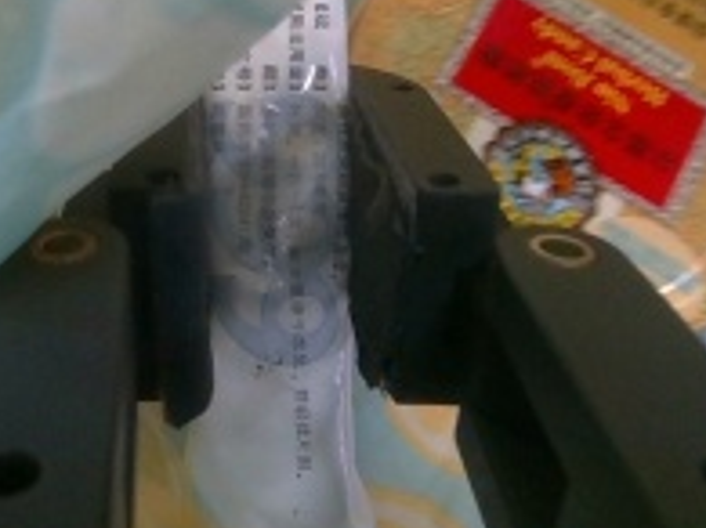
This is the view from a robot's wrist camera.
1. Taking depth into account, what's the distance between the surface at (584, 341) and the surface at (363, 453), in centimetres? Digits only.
7.0
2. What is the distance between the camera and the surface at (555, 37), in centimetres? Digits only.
12.1
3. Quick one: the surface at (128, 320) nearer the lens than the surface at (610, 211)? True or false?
true
